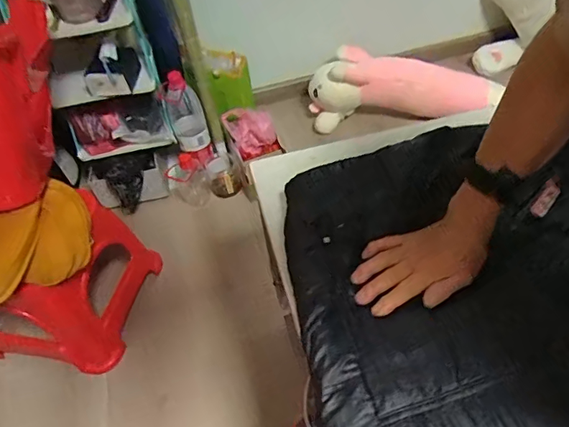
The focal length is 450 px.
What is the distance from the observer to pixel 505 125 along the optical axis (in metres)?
0.45

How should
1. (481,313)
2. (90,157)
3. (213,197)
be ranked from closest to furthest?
(481,313), (90,157), (213,197)

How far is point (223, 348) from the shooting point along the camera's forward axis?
1.04m

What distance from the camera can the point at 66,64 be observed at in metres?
1.03

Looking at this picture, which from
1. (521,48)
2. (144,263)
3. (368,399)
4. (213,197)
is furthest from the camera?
(521,48)

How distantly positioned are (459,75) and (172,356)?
3.751ft

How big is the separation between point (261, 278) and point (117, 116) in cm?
53.2

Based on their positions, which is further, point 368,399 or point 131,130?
point 131,130

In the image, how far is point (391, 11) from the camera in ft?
4.51

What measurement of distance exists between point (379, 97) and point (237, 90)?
17.34 inches

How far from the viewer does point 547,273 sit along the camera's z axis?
1.663 feet

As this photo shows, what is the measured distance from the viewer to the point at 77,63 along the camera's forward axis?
1034mm

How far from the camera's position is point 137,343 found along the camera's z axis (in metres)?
0.99

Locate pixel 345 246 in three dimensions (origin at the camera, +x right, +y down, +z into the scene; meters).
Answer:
(0.076, 0.042, 0.559)

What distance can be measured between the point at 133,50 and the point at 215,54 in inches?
11.95

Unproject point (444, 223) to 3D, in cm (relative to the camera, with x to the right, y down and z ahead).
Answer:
(19.3, 1.2, 53.2)

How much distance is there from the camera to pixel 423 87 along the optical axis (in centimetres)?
139.8

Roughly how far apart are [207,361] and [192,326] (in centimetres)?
9.3

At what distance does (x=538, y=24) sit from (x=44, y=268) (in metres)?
1.55

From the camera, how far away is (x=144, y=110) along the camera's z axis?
1.14m

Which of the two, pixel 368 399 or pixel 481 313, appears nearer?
pixel 368 399

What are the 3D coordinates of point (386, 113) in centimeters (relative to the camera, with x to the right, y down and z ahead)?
(33.3, -32.5, 146.1)

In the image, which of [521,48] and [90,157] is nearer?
[90,157]
